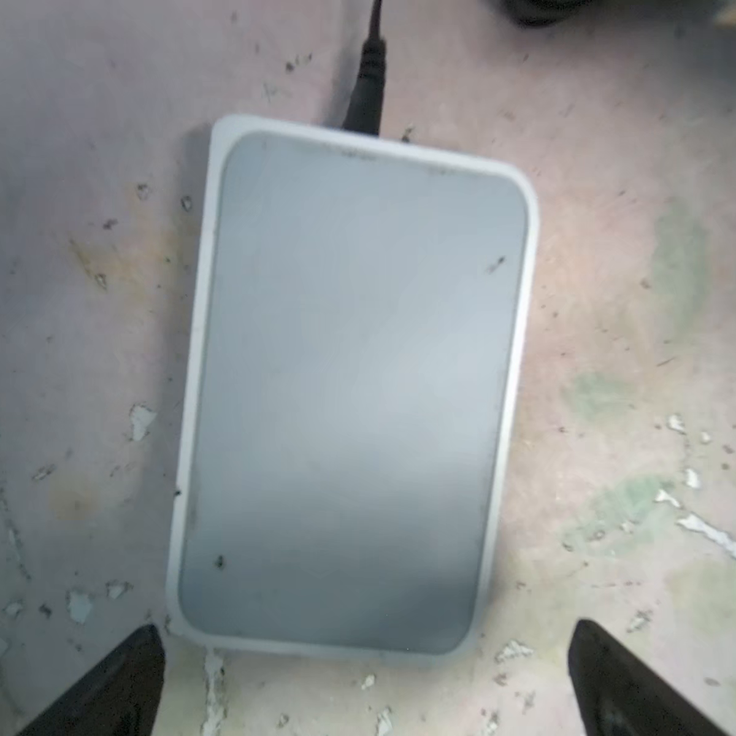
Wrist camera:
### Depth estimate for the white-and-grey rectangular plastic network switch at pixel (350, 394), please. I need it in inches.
3.5 in

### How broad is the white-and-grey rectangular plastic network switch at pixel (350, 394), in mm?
71 mm

